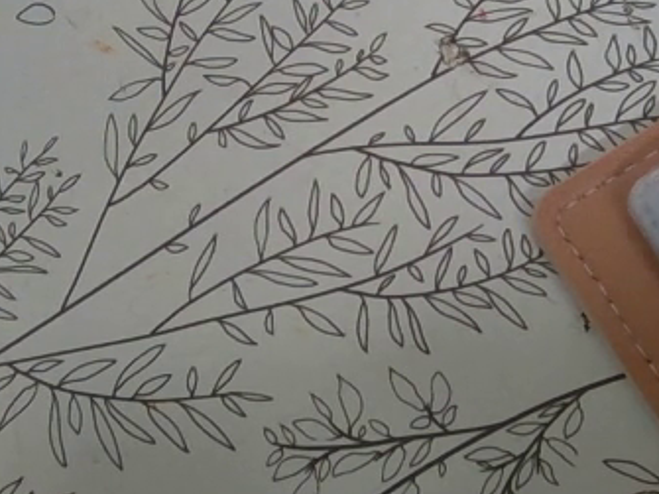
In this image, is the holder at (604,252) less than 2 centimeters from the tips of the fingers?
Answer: Nope
